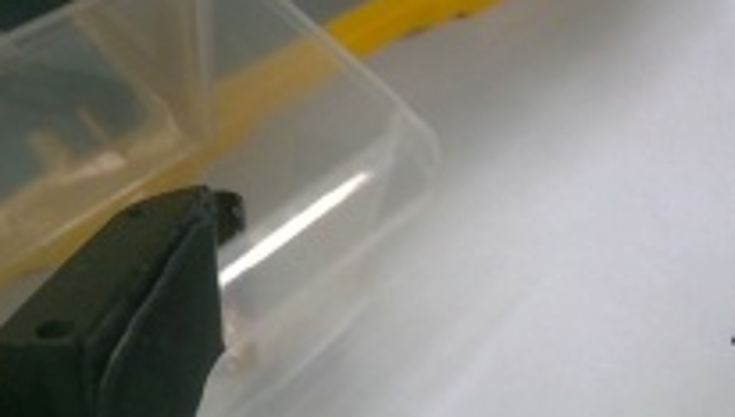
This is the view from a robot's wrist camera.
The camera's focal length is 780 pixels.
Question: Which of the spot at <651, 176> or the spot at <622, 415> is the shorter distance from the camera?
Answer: the spot at <622, 415>

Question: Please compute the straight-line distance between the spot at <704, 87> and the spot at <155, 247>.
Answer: 0.294m

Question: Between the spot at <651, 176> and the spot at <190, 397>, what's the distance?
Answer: 0.240m

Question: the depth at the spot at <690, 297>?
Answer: 0.263m

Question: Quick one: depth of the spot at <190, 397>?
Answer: 0.089m

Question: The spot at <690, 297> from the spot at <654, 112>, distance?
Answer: 0.083m

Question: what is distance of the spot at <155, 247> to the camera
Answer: 0.083m

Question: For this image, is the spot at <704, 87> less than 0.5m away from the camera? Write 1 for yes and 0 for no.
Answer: 1

